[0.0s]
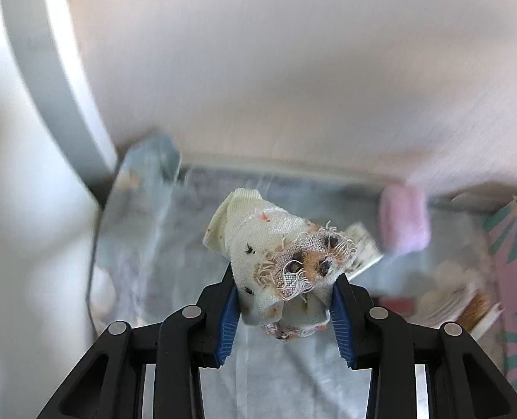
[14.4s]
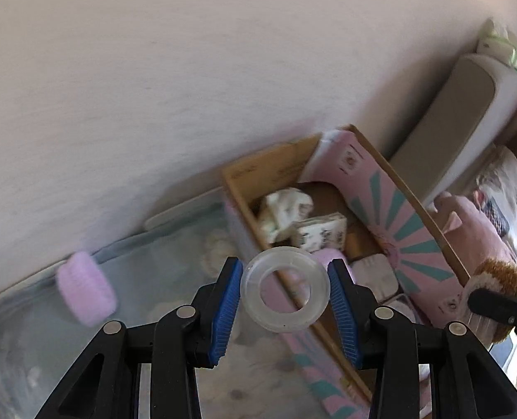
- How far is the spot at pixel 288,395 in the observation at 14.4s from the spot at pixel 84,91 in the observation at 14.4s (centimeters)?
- I get 35.9 centimeters.
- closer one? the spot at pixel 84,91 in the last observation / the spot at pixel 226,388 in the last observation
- Looks like the spot at pixel 84,91 in the last observation.
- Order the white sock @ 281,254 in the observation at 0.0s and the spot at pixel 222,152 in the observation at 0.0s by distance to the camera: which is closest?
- The white sock @ 281,254 in the observation at 0.0s.
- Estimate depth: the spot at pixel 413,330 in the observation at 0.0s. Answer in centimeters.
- Roughly 6.4 centimeters.
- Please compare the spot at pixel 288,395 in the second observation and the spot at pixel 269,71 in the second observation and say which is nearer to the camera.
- The closer one is the spot at pixel 269,71 in the second observation.
